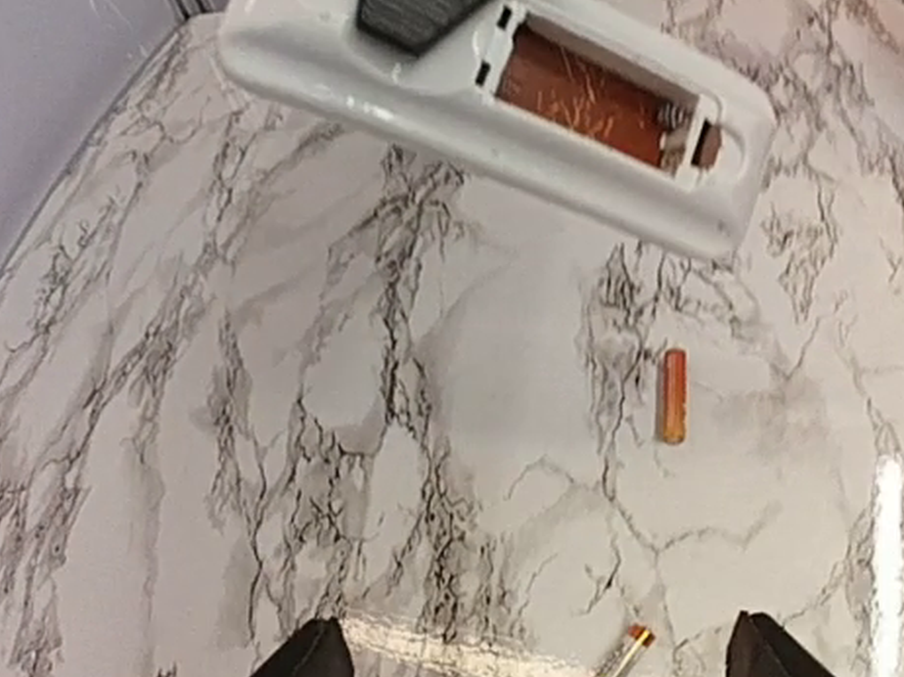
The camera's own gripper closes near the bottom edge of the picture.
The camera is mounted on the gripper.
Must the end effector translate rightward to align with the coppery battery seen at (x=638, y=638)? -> Yes
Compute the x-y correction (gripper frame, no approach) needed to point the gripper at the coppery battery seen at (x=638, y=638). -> 40 mm right and 123 mm down
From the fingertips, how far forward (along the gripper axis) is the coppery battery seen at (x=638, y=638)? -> 97 mm
